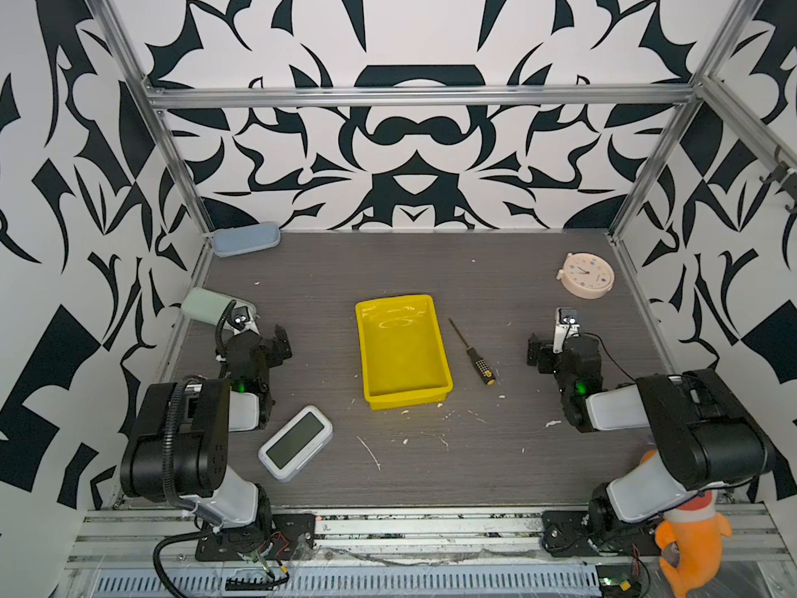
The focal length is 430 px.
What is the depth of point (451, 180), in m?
1.15
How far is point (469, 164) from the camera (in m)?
1.12
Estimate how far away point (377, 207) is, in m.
1.22
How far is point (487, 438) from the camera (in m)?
0.88
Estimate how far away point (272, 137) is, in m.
1.05
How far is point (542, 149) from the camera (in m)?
1.09
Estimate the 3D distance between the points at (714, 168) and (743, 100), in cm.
13.5
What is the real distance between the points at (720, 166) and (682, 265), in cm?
23.0
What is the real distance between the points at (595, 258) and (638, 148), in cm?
29.0
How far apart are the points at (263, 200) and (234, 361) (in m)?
0.60
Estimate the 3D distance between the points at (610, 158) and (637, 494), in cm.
81.2
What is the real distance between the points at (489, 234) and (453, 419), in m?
0.58
